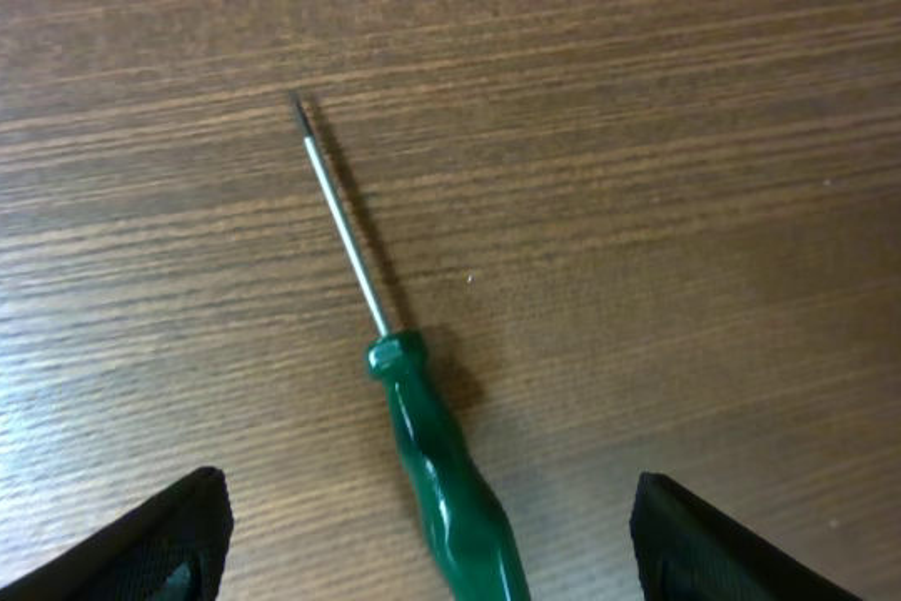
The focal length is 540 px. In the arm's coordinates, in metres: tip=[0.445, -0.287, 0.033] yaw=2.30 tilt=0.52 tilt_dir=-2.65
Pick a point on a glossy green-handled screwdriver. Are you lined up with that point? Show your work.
Glossy green-handled screwdriver: at (463, 516)
Where the gripper would land: (412, 457)
Error right in the picture ≈ 0.011 m
Error up in the picture ≈ -0.013 m
Picture right, in the arm's axes = (cos(yaw), sin(yaw)) = (cos(2.30), sin(2.30)) = (-0.666, 0.746)
Picture up, in the arm's axes = (-sin(yaw), cos(yaw)) = (-0.746, -0.666)
Move = error right · picture right + error up · picture up = 0.011 · (-0.666, 0.746) + (-0.013) · (-0.746, -0.666) = (0.002, 0.017) m
Target = tip + move = (0.445, -0.287) + (0.002, 0.017) = (0.447, -0.270) m
Distance to move = √(0.002² + 0.017²) = 0.017 m
Lined up (within 0.02 m)? 0.017 < 0.02, so yes
